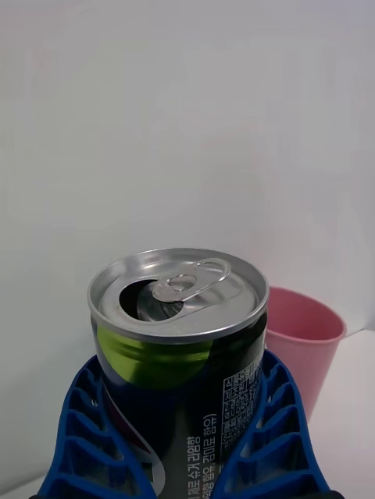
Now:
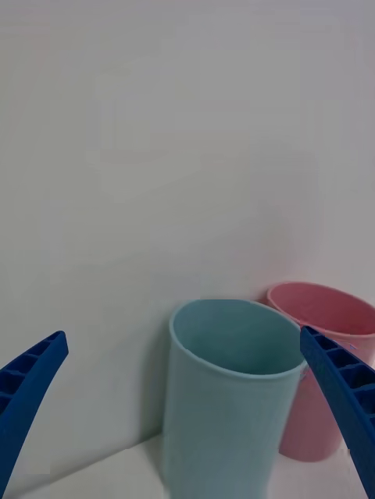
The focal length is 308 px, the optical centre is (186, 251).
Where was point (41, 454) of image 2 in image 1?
out of view
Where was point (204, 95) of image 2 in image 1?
[161, 90]
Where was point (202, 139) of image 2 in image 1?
[160, 135]
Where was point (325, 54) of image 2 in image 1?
[290, 56]
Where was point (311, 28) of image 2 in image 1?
[275, 29]
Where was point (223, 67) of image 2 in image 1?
[183, 62]
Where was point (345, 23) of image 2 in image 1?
[310, 28]
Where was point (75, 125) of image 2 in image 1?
[14, 112]
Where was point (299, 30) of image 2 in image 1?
[263, 30]
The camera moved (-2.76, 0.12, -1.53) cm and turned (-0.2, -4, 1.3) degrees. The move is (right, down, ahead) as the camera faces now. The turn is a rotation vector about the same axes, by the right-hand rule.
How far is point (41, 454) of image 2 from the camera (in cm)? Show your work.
In image 1: out of view, so can't triangulate
Depth by eye ≈ 37.0 cm
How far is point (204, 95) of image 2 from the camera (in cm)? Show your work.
In image 1: (161, 90)
Lens distortion: small
Corrected for the turn = (161, 90) rotated by (0.2, 4, -1.3) degrees = (179, 90)
Disparity in x = 179 − 204 = -25 px
Pixels from centre = 179 − 186 = -7 px
Depth = (focal length × move right − pixels from centre × move ahead) / disparity = (308 × (-2.76) − (-7) × (-1.53)) / (-25) = (-850.08 − 10.71) / (-25) = -860.79 / (-25) = 34.4 cm
